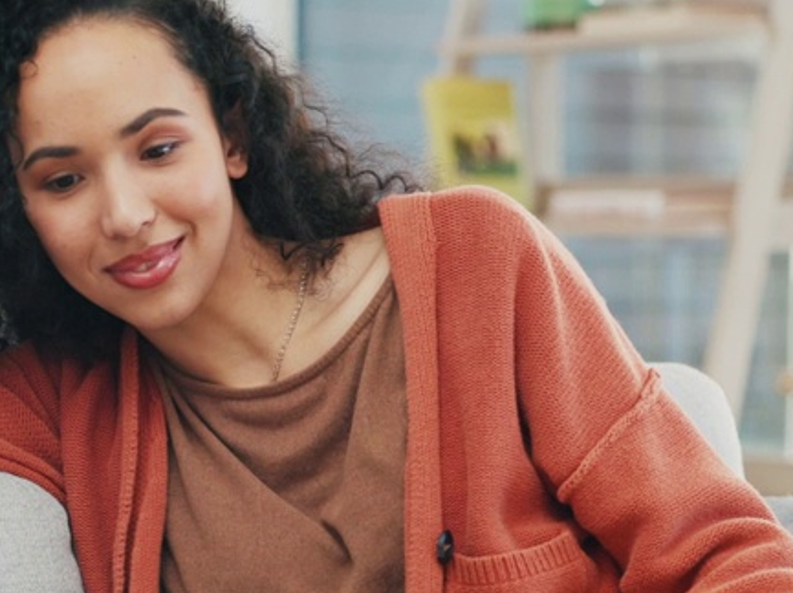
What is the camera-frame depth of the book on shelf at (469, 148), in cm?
386.9
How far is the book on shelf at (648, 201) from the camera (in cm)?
368.9
